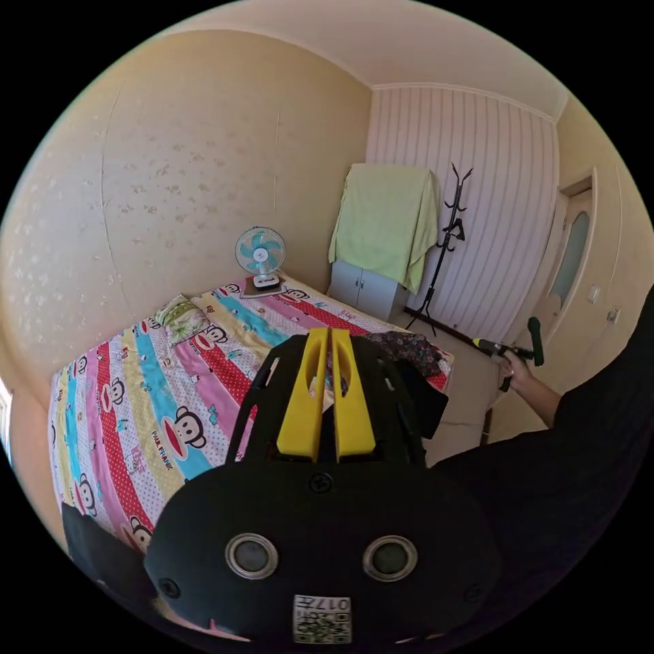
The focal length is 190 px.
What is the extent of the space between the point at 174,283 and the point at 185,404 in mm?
1038

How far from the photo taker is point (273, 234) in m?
1.276

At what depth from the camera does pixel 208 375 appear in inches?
31.80

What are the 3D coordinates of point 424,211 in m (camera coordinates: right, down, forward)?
(0.930, -1.205, 1.548)

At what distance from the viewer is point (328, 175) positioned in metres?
1.730

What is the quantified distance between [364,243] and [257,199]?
1222mm

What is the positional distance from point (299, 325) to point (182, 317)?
2.616 feet

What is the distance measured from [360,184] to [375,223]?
533 mm

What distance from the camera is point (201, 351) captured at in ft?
3.048

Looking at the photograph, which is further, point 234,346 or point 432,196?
point 432,196

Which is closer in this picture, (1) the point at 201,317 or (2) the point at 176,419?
(2) the point at 176,419

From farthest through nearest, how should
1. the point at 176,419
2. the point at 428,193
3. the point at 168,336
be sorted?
the point at 428,193
the point at 168,336
the point at 176,419

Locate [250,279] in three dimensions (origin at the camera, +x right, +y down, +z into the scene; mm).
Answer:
(-744, -492, 1641)

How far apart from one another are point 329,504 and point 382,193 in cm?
235.1

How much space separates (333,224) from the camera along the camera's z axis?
2169 millimetres

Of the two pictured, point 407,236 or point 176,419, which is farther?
point 407,236

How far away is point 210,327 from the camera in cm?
108.9

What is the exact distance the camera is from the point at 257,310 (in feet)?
4.200

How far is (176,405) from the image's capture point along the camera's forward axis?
0.649 m

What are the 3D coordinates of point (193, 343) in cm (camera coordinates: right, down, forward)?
(-81.7, 5.9, 97.2)

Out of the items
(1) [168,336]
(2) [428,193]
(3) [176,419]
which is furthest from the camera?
(2) [428,193]

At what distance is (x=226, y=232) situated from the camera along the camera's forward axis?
4.316ft

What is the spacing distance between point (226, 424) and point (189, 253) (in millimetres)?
1291
